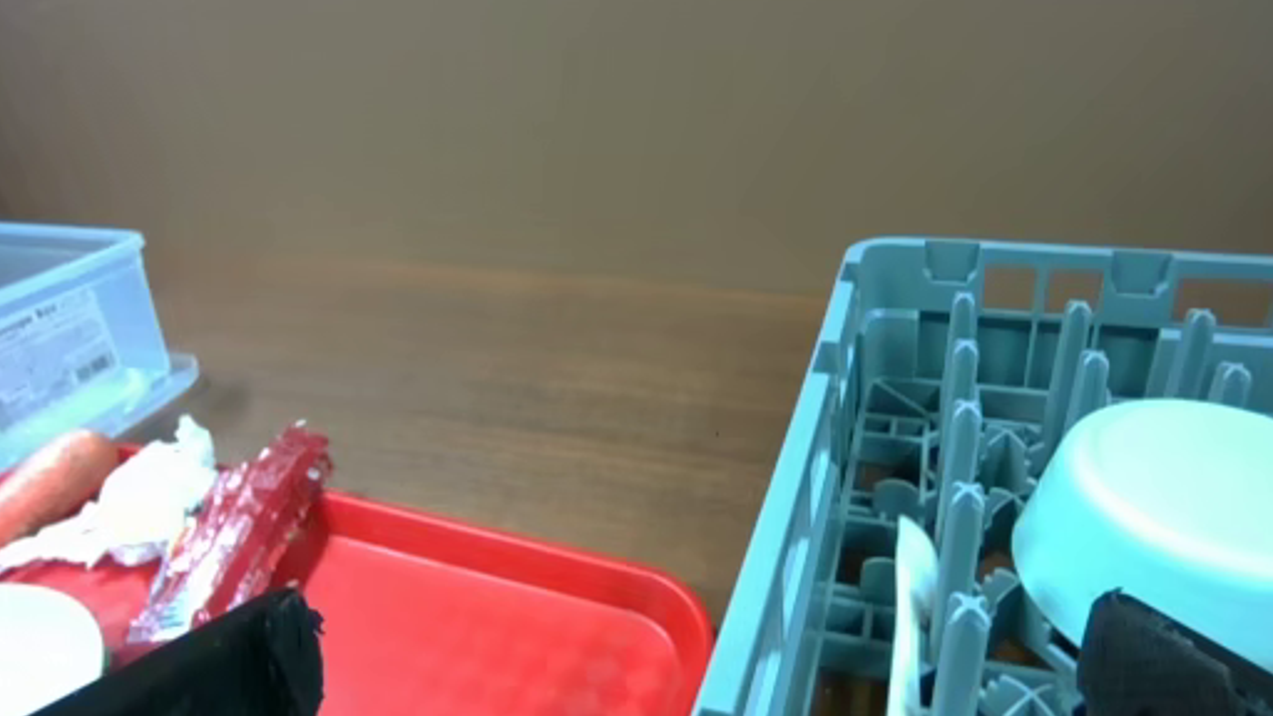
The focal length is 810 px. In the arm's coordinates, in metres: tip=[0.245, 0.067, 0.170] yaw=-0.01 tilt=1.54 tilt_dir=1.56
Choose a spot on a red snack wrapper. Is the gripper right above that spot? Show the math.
Red snack wrapper: at (217, 573)
Spot straight below the gripper: below the image
Offset right in the image ≈ -0.214 m
Offset up in the image ≈ 0.192 m
Image right, in the arm's axes = (cos(yaw), sin(yaw)) = (cos(-0.01), sin(-0.01)) = (1.000, -0.010)
Image up, in the arm's axes = (-sin(yaw), cos(yaw)) = (0.010, 1.000)
Move = offset right * image right + offset up * image up = -0.214 * (1.000, -0.010) + 0.192 * (0.010, 1.000) = (-0.212, 0.194) m
Goal = tip + move = (0.245, 0.067) + (-0.212, 0.194) = (0.033, 0.261) m
Distance to move = sqrt((-0.212)^2 + 0.194^2) = 0.287 m
Lined up (within 0.02 m)? 0.287 >= 0.02, so no
